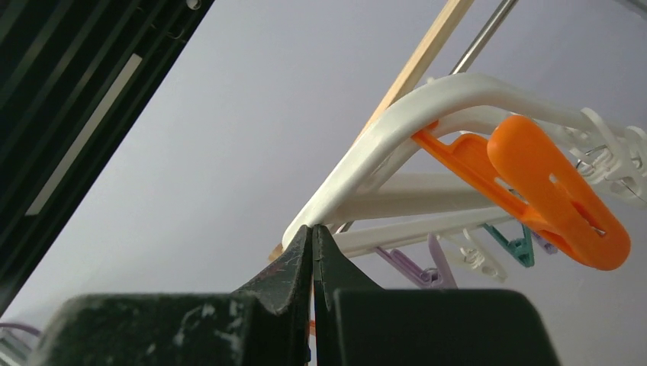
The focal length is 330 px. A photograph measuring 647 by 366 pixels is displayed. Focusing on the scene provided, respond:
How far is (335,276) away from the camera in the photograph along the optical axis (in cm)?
8.7

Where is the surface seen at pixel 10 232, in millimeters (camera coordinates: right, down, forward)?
(-1978, 296, 2058)

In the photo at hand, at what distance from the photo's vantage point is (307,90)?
1.720 feet

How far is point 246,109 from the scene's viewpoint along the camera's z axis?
20.96 inches

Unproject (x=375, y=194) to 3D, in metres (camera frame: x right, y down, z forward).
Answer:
(0.025, 0.005, 0.161)

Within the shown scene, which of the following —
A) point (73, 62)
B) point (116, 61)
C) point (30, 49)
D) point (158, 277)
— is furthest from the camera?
point (116, 61)

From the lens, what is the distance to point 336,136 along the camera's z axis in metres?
0.520

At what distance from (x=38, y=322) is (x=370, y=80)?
2.268 feet

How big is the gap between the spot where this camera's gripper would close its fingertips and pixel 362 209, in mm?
27

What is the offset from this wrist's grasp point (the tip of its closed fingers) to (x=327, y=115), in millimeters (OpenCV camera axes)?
(10, -131, 372)

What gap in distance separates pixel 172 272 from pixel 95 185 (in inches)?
7.76

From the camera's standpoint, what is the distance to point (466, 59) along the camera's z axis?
0.841 feet

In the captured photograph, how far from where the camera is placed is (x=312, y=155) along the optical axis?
52.4cm

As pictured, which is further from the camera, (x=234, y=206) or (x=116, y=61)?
(x=116, y=61)

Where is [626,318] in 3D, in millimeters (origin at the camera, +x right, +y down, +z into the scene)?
(442, 195, 477)

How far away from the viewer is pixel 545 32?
49.4 cm

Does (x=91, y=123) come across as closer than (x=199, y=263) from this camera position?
No

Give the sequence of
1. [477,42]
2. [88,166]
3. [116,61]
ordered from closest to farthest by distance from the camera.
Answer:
1. [477,42]
2. [116,61]
3. [88,166]

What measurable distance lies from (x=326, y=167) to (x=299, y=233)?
396 mm

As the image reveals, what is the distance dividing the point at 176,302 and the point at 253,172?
1.668 ft

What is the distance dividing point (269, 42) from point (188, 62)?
140mm

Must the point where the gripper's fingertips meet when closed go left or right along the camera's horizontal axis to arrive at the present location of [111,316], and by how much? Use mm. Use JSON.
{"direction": "left", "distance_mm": 17}

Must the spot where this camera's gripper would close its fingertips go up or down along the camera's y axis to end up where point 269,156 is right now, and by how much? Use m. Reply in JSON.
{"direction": "up", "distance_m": 0.066}

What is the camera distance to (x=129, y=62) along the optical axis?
73.70 inches

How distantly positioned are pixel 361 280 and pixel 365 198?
7.6cm

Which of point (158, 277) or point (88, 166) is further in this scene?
point (88, 166)

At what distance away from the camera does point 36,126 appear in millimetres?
1758
